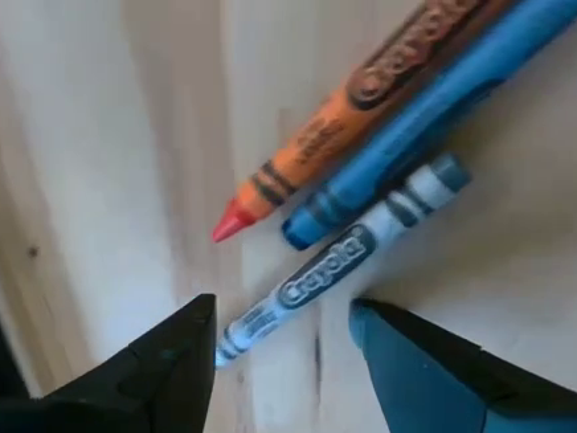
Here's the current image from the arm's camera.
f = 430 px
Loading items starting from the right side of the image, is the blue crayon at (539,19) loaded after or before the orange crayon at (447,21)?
before
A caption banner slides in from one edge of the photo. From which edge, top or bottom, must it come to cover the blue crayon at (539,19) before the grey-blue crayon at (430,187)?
top
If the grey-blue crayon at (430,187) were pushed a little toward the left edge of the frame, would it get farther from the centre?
no
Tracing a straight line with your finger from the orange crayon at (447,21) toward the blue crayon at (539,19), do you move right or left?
right
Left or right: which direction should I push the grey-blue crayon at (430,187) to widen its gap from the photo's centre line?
right
